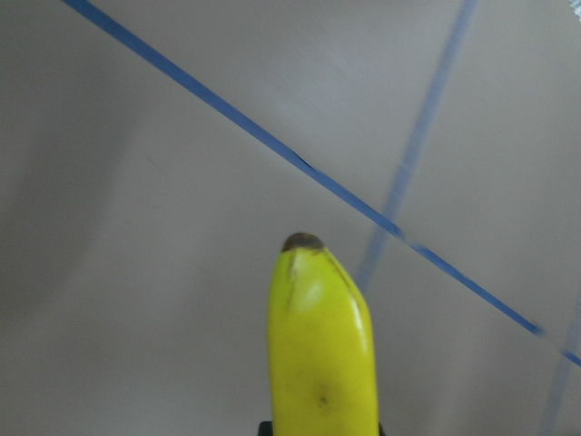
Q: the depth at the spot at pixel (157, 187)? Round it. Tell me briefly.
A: 30 centimeters from the camera.
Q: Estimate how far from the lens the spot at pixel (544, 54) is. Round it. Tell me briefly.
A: Approximately 54 centimeters.
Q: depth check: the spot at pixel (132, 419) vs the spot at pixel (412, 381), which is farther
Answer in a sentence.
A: The spot at pixel (412, 381) is further away.
